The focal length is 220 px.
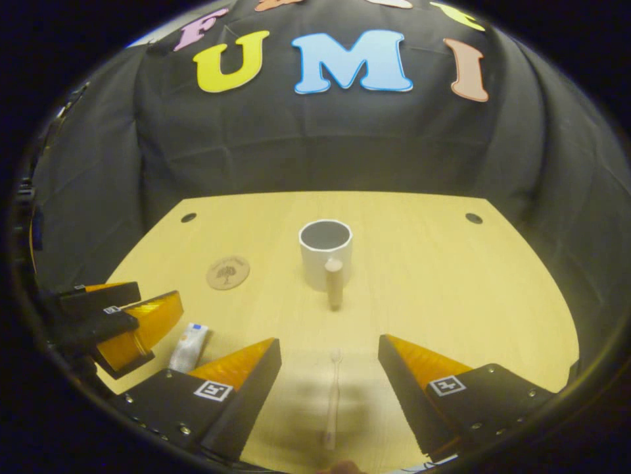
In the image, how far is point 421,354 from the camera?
0.099 m

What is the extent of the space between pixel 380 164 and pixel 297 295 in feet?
1.712

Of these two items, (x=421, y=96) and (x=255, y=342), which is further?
(x=421, y=96)

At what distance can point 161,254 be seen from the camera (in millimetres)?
444

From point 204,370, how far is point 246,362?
0.028 m

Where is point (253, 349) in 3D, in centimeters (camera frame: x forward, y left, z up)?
(12.0, 4.4, -8.6)

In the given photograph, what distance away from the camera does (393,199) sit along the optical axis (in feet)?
1.958

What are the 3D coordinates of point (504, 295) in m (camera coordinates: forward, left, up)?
(0.264, -0.357, -0.125)

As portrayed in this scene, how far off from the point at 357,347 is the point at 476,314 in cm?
21.2

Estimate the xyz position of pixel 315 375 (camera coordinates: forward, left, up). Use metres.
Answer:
(0.216, 0.004, -0.200)

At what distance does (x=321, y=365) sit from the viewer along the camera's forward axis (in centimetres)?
23.0

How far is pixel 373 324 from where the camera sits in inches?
10.92

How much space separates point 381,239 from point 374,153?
345 millimetres

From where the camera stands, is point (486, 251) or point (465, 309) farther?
point (486, 251)

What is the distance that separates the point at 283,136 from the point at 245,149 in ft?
0.505

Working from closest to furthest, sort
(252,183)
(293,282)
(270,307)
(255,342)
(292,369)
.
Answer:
(292,369) < (255,342) < (270,307) < (293,282) < (252,183)

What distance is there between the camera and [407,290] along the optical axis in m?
0.322

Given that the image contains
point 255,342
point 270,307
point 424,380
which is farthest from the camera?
point 270,307

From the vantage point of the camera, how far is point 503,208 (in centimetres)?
57.0

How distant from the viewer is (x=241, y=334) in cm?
27.4

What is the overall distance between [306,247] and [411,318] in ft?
0.655

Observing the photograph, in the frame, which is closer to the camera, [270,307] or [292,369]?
[292,369]

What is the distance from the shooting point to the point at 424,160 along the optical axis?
56.8cm
